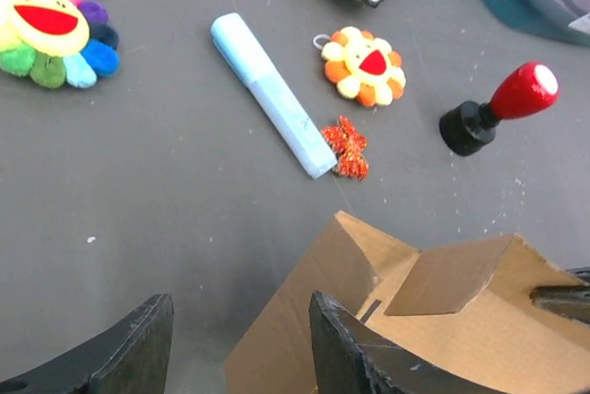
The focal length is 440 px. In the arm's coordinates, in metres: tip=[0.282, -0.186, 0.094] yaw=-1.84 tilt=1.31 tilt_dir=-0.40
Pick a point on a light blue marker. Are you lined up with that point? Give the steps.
Light blue marker: pixel (234, 40)
Spot straight below the gripper: (171, 345)
Error right in the picture ~ 0.020 m
Error up in the picture ~ 0.186 m
Picture right, in the arm's axes = (cos(yaw), sin(yaw)) = (cos(-1.84), sin(-1.84)) = (-0.266, -0.964)
Picture up, in the arm's axes = (-sin(yaw), cos(yaw)) = (0.964, -0.266)
Move = error right * picture right + error up * picture up = 0.020 * (-0.266, -0.964) + 0.186 * (0.964, -0.266) = (0.174, -0.069) m
Goal = tip + move = (0.282, -0.186) + (0.174, -0.069) = (0.456, -0.255) m
Distance to move = sqrt(0.174**2 + (-0.069)**2) = 0.187 m
Lined up (within 0.02 m)? 0.187 >= 0.02, so no
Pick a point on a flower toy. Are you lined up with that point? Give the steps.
Flower toy: pixel (48, 36)
Spot straight below the gripper: (171, 345)
Error right in the picture ~ -0.082 m
Error up in the picture ~ 0.139 m
Picture right, in the arm's axes = (cos(yaw), sin(yaw)) = (cos(-1.84), sin(-1.84)) = (-0.266, -0.964)
Picture up, in the arm's axes = (-sin(yaw), cos(yaw)) = (0.964, -0.266)
Move = error right * picture right + error up * picture up = -0.082 * (-0.266, -0.964) + 0.139 * (0.964, -0.266) = (0.156, 0.042) m
Goal = tip + move = (0.282, -0.186) + (0.156, 0.042) = (0.438, -0.144) m
Distance to move = sqrt(0.156**2 + 0.042**2) = 0.162 m
Lined up (within 0.02 m)? 0.162 >= 0.02, so no
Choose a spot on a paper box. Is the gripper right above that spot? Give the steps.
Paper box: pixel (452, 303)
Spot straight below the gripper: (171, 345)
Error right in the picture ~ 0.075 m
Error up in the picture ~ 0.003 m
Picture right, in the arm's axes = (cos(yaw), sin(yaw)) = (cos(-1.84), sin(-1.84)) = (-0.266, -0.964)
Picture up, in the arm's axes = (-sin(yaw), cos(yaw)) = (0.964, -0.266)
Move = error right * picture right + error up * picture up = 0.075 * (-0.266, -0.964) + 0.003 * (0.964, -0.266) = (-0.017, -0.073) m
Goal = tip + move = (0.282, -0.186) + (-0.017, -0.073) = (0.265, -0.259) m
Distance to move = sqrt((-0.017)**2 + (-0.073)**2) = 0.075 m
Lined up (within 0.02 m)? 0.075 >= 0.02, so no
